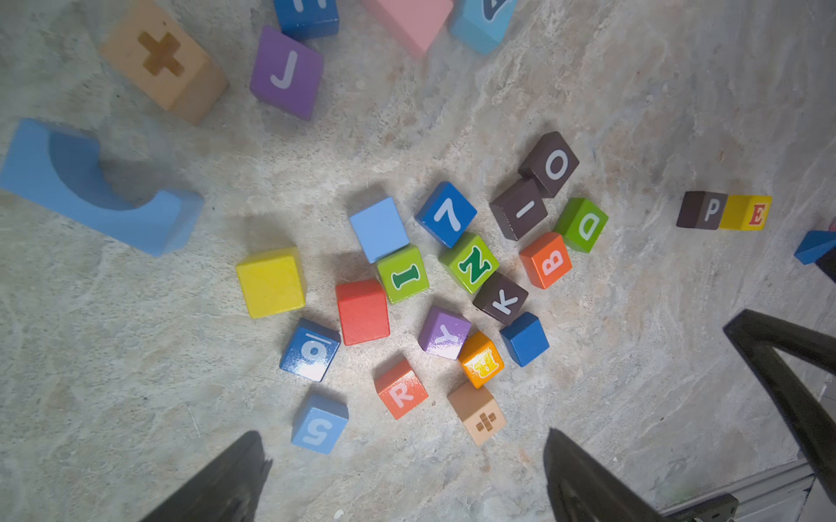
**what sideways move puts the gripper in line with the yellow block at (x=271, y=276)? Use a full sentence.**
Relative to the jaws, the side-to-side position of the yellow block at (x=271, y=276) is 7.0 centimeters left.

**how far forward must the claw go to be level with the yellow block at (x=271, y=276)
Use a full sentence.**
In the gripper's forward direction, the gap from the tips to the yellow block at (x=271, y=276) measures 7.5 centimeters.

